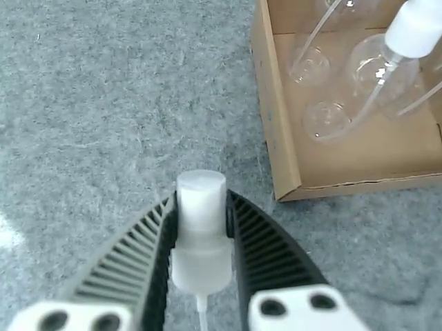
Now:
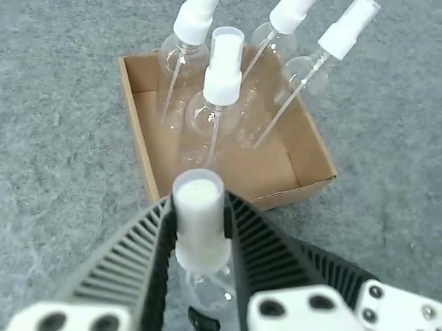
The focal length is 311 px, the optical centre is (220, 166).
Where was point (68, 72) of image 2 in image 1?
[193, 6]
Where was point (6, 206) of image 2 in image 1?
[131, 144]
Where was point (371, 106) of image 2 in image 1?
out of view
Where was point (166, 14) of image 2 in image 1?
out of view
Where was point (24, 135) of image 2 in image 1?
[150, 73]
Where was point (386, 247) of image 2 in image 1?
out of view
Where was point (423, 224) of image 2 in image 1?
out of view
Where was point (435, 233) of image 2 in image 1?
out of view
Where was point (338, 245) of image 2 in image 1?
out of view
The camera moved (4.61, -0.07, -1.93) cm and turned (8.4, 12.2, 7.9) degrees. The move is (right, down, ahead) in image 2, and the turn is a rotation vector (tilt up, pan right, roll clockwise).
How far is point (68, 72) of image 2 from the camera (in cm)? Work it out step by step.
Same point in image 1: (193, 6)
Lens distortion: small
Corrected for the turn = (193, 6) rotated by (-8.4, -12.2, -7.9) degrees = (109, 63)
Parallax in x = 109 - 68 = 41 px
Pixels from centre = 109 - 220 = -111 px
Depth = (focal length × move right - pixels from centre × move ahead) / parallax = (311 × 4.61 - (-111) × (-1.93)) / 41 = (1433.71 - 214.23) / 41 = 1219.48 / 41 = 29.7 cm
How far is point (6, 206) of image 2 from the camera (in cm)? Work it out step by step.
Same point in image 1: (131, 144)
Lens distortion: small
Corrected for the turn = (131, 144) rotated by (-8.4, -12.2, -7.9) degrees = (54, 208)
Parallax in x = 54 - 6 = 48 px
Pixels from centre = 54 - 220 = -166 px
Depth = (focal length × move right - pixels from centre × move ahead) / parallax = (311 × 4.61 - (-166) × (-1.93)) / 48 = (1433.71 - 320.38) / 48 = 1113.33 / 48 = 23.2 cm
